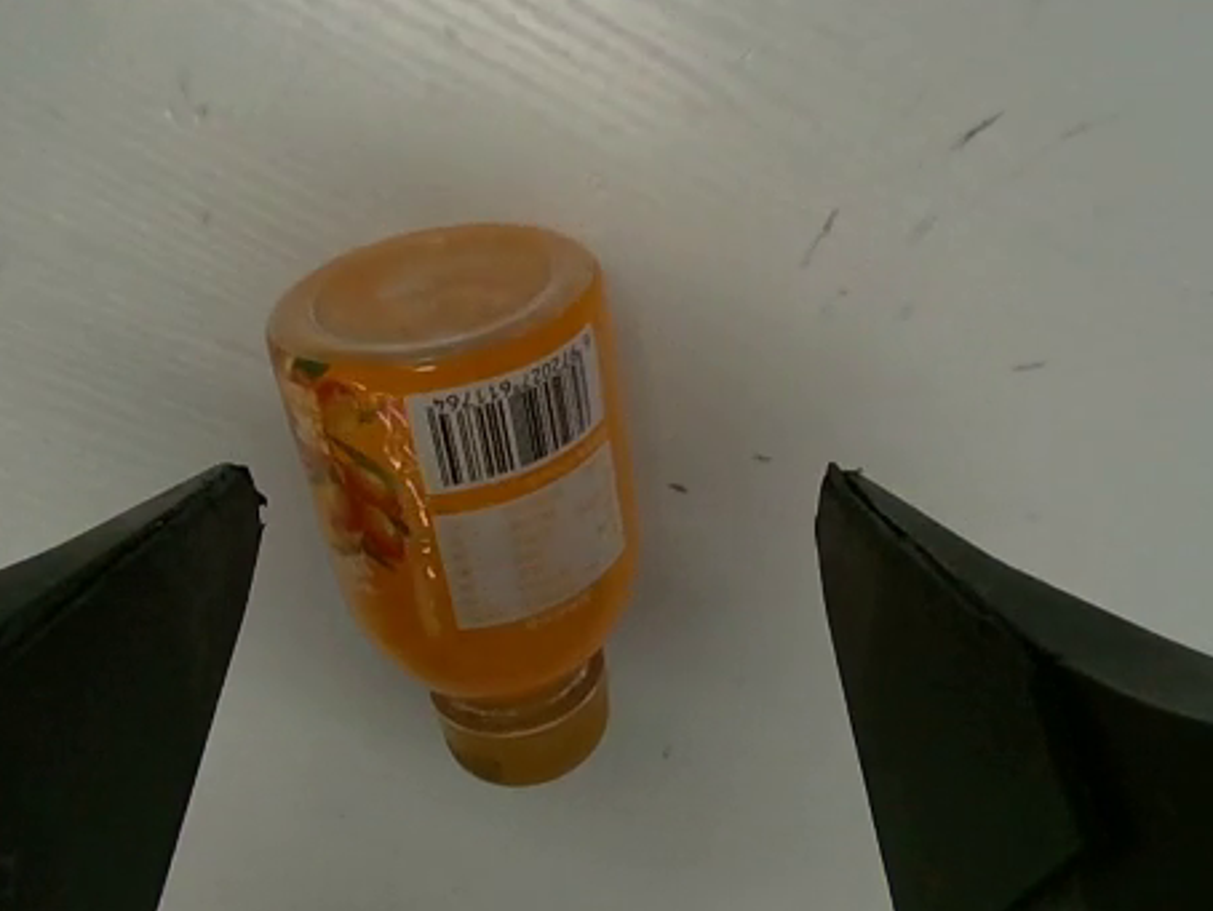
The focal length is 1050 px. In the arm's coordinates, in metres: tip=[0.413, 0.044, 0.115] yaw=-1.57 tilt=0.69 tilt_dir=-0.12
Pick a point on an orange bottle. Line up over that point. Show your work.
Orange bottle: at (439, 356)
Going straight down, the gripper lands at: (528, 437)
Offset right in the picture ≈ -0.015 m
Offset up in the picture ≈ 0.014 m
Picture right, in the arm's axes = (cos(yaw), sin(yaw)) = (cos(-1.57), sin(-1.57)) = (0.001, -1.000)
Picture up, in the arm's axes = (-sin(yaw), cos(yaw)) = (1.000, 0.001)
Move = offset right × picture right + offset up × picture up = -0.015 × (0.001, -1.000) + 0.014 × (1.000, 0.001) = (0.014, 0.015) m
Goal = tip + move = (0.413, 0.044) + (0.014, 0.015) = (0.427, 0.059) m
Length of the move = √(0.014² + 0.015²) = 0.021 m
Already lined up (within 0.02 m)? 0.021 ≥ 0.02, so no
